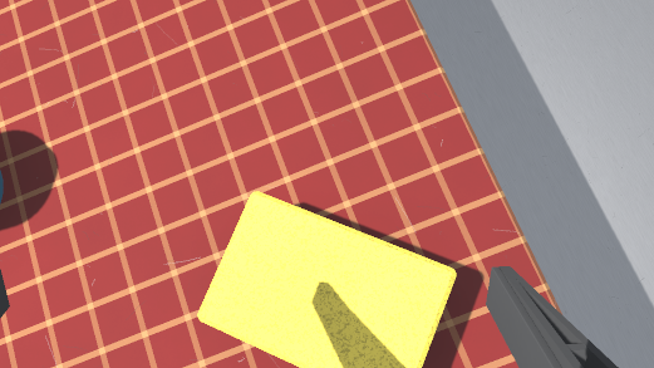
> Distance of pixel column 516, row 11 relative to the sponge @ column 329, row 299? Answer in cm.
Around 123.3cm.
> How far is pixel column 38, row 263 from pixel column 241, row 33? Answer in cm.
Around 16.5cm.
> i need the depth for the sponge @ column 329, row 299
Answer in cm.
Around 23.3cm.
